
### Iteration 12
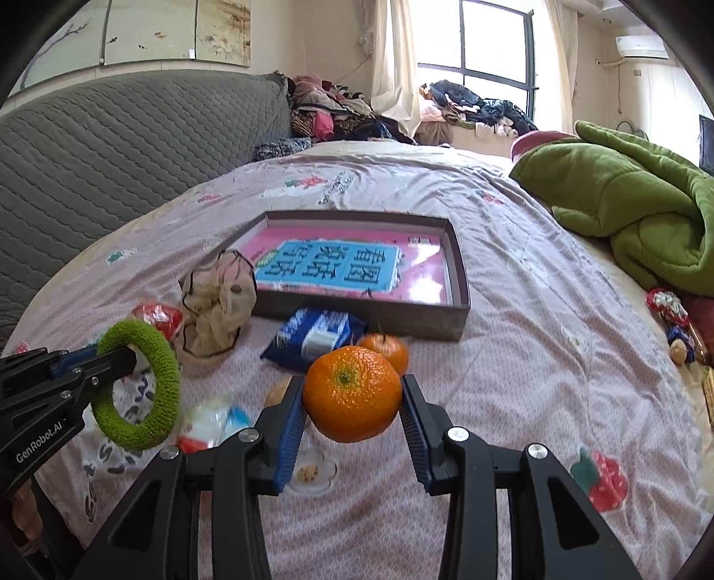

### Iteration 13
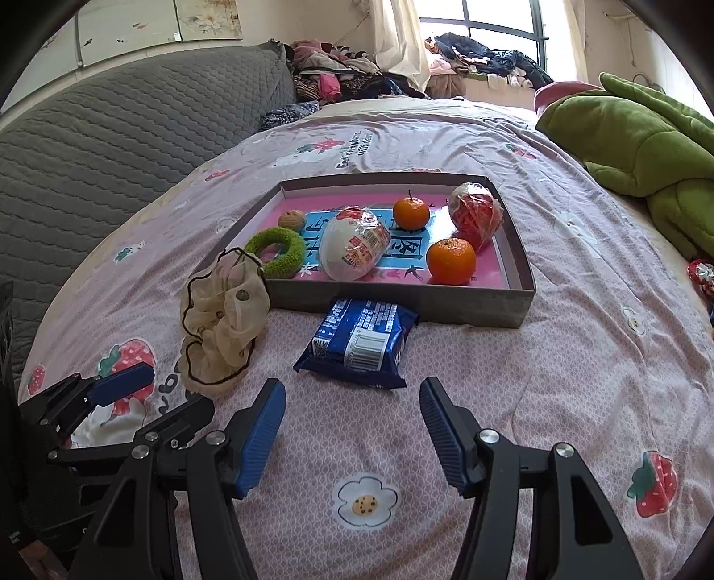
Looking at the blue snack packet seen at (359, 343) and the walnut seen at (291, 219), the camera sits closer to the blue snack packet.
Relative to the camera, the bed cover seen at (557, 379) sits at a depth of 14 centimeters.
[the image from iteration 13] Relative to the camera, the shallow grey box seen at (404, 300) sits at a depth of 19 centimeters.
